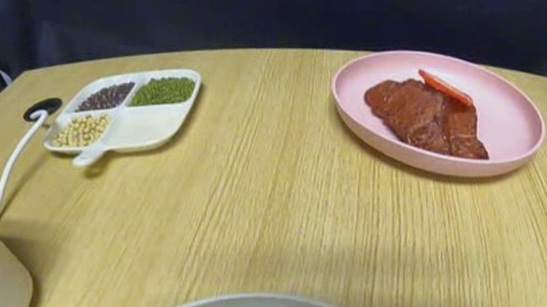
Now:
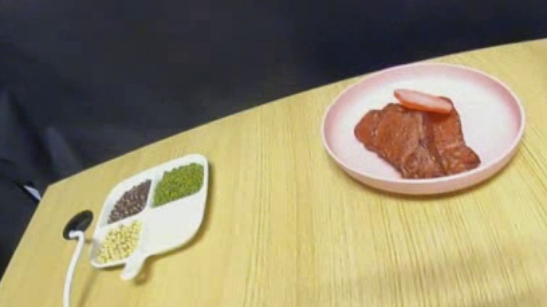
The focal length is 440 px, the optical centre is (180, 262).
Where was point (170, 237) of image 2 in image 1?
[139, 138]
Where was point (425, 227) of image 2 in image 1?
[415, 201]
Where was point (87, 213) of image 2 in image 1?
[56, 101]
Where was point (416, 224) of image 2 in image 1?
[406, 196]
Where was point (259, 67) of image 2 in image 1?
[287, 15]
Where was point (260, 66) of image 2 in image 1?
[289, 14]
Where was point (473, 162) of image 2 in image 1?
[482, 156]
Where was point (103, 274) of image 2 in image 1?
[54, 158]
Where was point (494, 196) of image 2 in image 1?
[492, 196]
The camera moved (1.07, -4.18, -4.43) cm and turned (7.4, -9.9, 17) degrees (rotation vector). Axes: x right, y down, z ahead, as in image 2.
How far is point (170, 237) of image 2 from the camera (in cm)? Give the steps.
In image 1: (139, 138)
Lens distortion: too large to triangulate
Depth ≈ 46.0 cm
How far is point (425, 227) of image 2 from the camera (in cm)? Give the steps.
In image 1: (415, 201)
Lens distortion: too large to triangulate
Depth ≈ 31.3 cm
